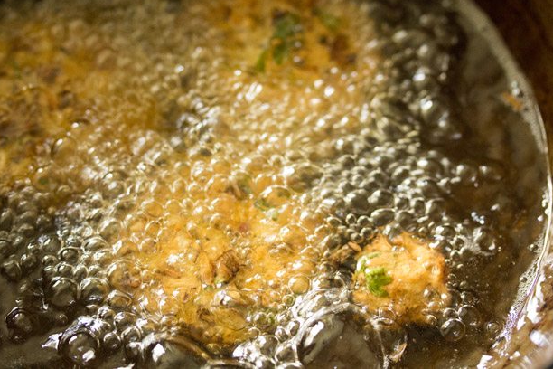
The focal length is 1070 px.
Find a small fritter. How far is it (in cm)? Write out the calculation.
Position in the image: (401, 279)
Endpoints: (357, 260), (449, 300)
Apparent size = √((449 - 357)² + (300 - 260)²) = 100 px
True size ≈ 2.6 cm
Distance = focal length · true size / apparent size = 1070 · 2.6 / 100 = 27.8 cm
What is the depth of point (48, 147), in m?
0.30
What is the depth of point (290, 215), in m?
0.29
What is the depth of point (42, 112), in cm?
30.1
